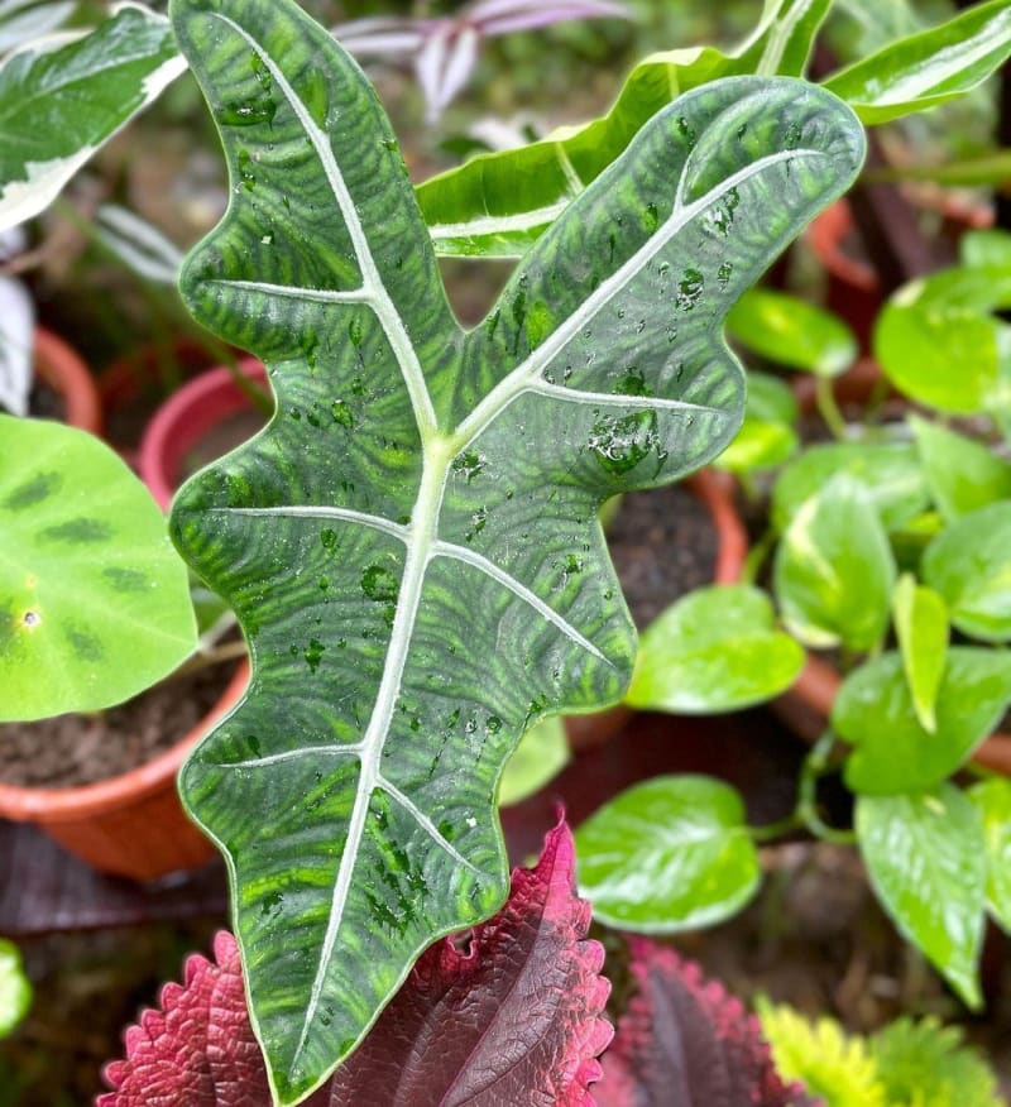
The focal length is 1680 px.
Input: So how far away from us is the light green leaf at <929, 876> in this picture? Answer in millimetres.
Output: around 682mm
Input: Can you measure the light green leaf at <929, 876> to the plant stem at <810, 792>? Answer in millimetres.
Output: around 94mm
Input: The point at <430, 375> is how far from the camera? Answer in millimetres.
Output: around 539mm
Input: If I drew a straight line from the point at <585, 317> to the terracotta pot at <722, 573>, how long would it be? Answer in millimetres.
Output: around 315mm
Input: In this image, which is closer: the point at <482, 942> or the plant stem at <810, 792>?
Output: the point at <482, 942>
